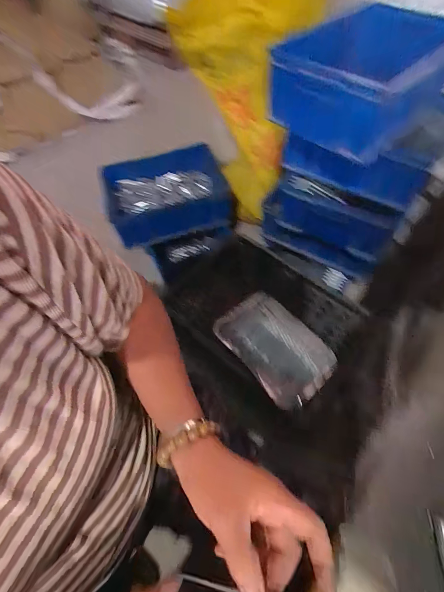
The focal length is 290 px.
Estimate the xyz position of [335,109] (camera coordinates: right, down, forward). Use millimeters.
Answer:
(208, -340, 531)

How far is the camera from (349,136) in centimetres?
57.3

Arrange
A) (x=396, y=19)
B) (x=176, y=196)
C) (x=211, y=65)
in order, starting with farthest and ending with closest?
(x=176, y=196), (x=211, y=65), (x=396, y=19)

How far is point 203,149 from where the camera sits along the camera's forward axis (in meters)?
1.090

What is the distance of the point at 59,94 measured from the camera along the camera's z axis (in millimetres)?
1827

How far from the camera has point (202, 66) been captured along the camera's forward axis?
844 millimetres

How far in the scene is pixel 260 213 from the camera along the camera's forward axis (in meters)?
1.061

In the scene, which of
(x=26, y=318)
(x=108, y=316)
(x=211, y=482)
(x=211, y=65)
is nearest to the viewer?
(x=26, y=318)

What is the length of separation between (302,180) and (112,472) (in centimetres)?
75.2

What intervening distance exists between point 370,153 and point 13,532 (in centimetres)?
75.3

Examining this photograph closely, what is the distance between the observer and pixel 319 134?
0.602 m

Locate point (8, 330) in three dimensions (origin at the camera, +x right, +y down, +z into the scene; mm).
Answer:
(-147, 24, 199)

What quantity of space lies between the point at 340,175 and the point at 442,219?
0.509 m

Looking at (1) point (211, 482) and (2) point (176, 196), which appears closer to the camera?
(1) point (211, 482)

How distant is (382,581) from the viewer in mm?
238

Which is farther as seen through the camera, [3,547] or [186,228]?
[186,228]

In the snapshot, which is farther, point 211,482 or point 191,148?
point 191,148

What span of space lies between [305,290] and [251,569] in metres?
0.663

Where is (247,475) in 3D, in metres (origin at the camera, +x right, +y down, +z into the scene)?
(0.022, 0.157, 0.250)

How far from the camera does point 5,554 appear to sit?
0.699 ft

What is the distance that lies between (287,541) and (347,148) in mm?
645

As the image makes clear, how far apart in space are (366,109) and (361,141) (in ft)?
0.231

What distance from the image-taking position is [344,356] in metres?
0.715
